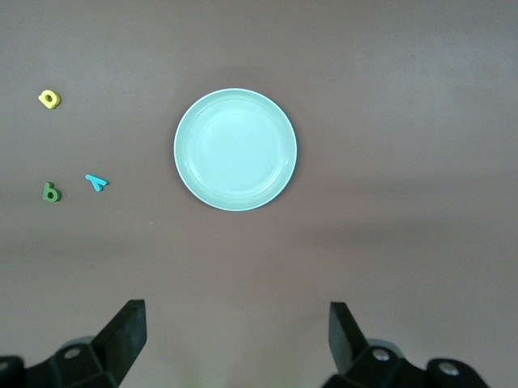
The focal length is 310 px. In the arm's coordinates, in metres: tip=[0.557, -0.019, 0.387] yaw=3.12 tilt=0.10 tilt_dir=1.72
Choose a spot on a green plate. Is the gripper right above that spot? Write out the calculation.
Green plate: pixel (235, 149)
Where the gripper would land: (248, 183)
Gap right in the image ~ -0.019 m
Gap up in the image ~ 0.059 m
Image right, in the arm's axes = (cos(yaw), sin(yaw)) = (cos(3.12), sin(3.12)) = (-1.000, 0.022)
Image up, in the arm's axes = (-sin(yaw), cos(yaw)) = (-0.022, -1.000)
Move = gap right * image right + gap up * image up = -0.019 * (-1.000, 0.022) + 0.059 * (-0.022, -1.000) = (0.018, -0.059) m
New position = tip + move = (0.557, -0.019) + (0.018, -0.059) = (0.575, -0.078) m
Length of the move = sqrt(0.018**2 + (-0.059)**2) = 0.062 m
Lined up (within 0.02 m)? 0.062 >= 0.02, so no
